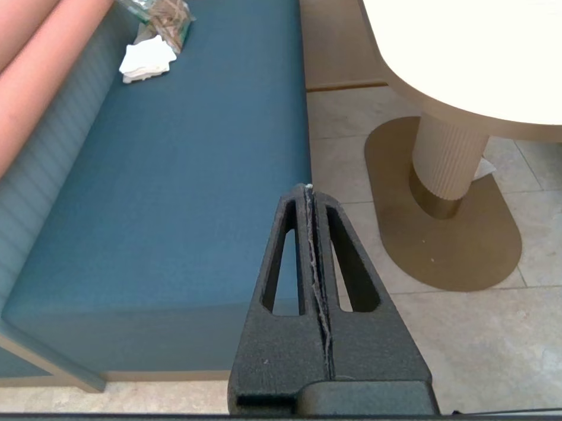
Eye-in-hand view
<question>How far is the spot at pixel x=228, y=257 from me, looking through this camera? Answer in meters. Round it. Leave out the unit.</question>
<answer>0.64</answer>
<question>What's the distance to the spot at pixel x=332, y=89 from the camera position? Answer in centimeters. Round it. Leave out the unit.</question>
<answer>168</answer>
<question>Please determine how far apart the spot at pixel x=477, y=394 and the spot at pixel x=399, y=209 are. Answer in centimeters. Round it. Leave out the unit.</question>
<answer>55</answer>
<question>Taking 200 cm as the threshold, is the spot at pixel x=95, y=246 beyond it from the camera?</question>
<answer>no</answer>
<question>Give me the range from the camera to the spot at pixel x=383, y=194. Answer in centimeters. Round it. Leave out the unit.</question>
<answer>127</answer>
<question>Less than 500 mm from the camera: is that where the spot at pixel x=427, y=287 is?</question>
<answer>no</answer>
